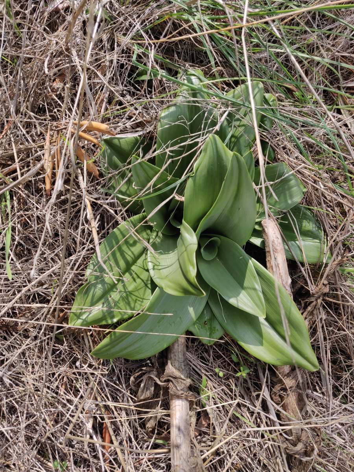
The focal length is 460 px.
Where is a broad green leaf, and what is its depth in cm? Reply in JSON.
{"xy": [153, 327], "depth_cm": 55.5}
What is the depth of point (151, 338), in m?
0.557
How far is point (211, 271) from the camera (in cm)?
56.0
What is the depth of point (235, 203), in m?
0.529
